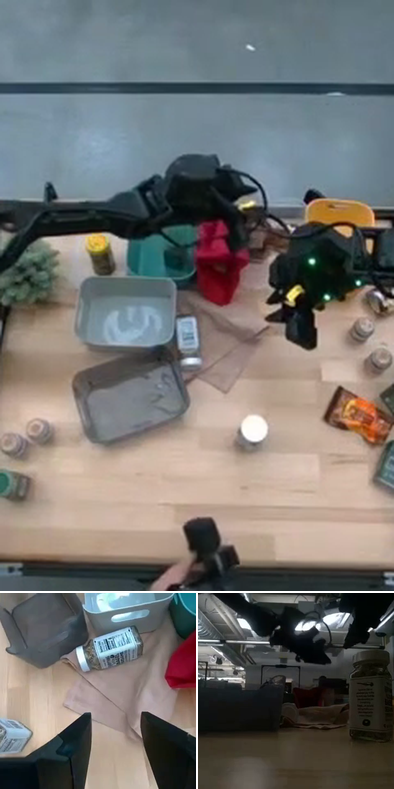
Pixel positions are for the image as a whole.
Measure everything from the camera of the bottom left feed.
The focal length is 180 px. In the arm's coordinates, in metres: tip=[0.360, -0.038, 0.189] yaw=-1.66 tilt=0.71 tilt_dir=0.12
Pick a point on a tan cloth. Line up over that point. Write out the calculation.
Tan cloth: pixel (132, 696)
Where the gripper would land: (125, 740)
Error right in the picture ≈ 0.014 m
Error up in the picture ≈ 0.070 m
Picture right, in the arm's axes = (cos(yaw), sin(yaw)) = (cos(-1.66), sin(-1.66)) = (-0.089, -0.996)
Picture up, in the arm's axes = (-sin(yaw), cos(yaw)) = (0.996, -0.089)
Move = error right * picture right + error up * picture up = 0.014 * (-0.089, -0.996) + 0.070 * (0.996, -0.089) = (0.068, -0.020) m
Target = tip + move = (0.360, -0.038) + (0.068, -0.020) = (0.428, -0.058) m
Length of the move = sqrt(0.068^2 + (-0.020)^2) = 0.071 m
Lined up to begin with (within 0.02 m)? 0.071 >= 0.02, so no
